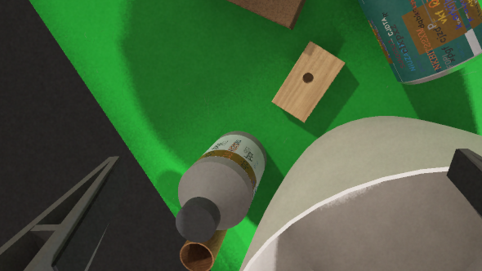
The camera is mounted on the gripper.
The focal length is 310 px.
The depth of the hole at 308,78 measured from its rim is 0.014 m.
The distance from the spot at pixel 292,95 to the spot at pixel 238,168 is 0.094 m.
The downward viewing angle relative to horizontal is 69°.
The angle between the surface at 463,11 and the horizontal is 25°.
